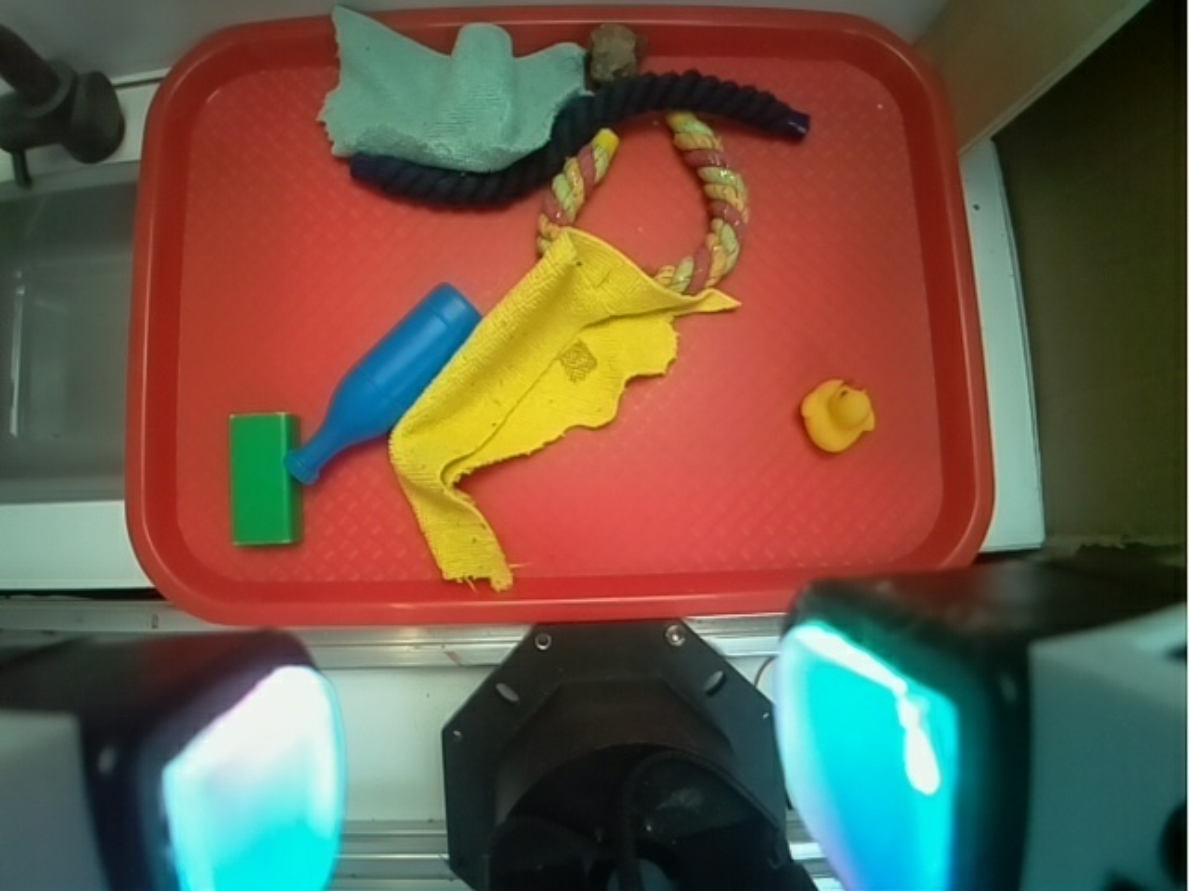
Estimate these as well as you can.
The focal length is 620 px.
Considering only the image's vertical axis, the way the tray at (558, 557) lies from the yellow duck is down.
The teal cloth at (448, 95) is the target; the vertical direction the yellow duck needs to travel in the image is up.
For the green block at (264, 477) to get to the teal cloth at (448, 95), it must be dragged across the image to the right.
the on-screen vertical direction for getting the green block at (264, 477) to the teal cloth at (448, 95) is up
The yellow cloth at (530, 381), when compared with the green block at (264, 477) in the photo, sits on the right.
